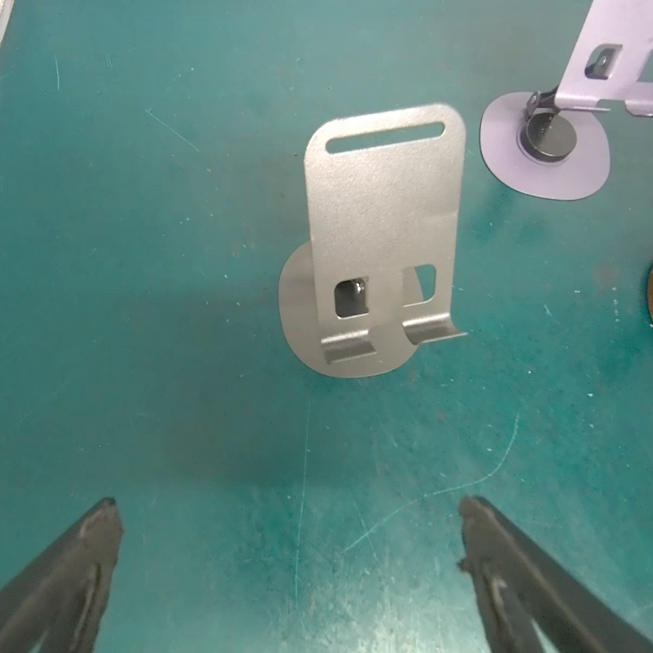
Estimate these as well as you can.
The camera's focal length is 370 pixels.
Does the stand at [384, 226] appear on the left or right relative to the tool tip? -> Right.
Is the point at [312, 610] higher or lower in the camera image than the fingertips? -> Lower.
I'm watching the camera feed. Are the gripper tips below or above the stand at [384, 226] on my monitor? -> Below.
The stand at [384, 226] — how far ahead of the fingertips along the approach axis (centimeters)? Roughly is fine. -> About 8 centimeters.
